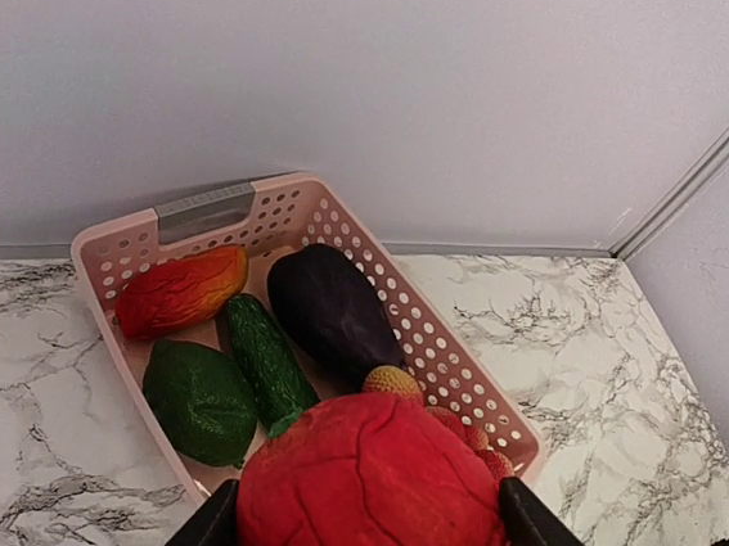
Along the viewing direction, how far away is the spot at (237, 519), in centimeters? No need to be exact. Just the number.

7

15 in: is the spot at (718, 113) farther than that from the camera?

Yep

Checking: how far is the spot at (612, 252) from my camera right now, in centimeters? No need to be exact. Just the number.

73

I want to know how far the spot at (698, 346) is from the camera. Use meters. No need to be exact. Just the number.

0.60

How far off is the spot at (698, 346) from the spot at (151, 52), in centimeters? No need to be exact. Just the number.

86

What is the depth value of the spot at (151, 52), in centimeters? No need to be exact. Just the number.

23

